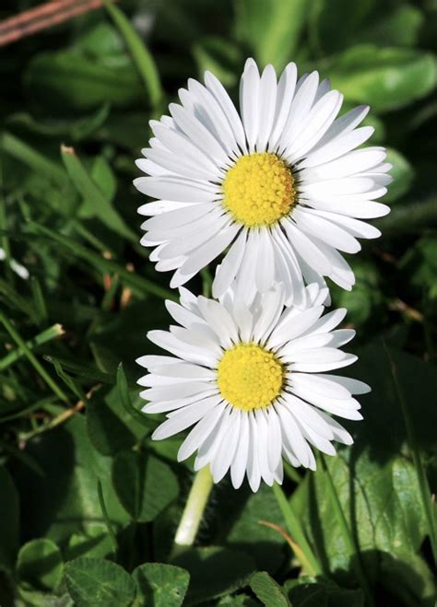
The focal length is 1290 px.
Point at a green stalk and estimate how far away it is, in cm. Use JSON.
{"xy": [297, 533], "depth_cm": 12.9}
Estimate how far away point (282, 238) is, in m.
0.123
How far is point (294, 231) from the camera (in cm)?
12.3
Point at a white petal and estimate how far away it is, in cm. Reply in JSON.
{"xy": [250, 102], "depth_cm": 12.4}
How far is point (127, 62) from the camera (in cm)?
18.2
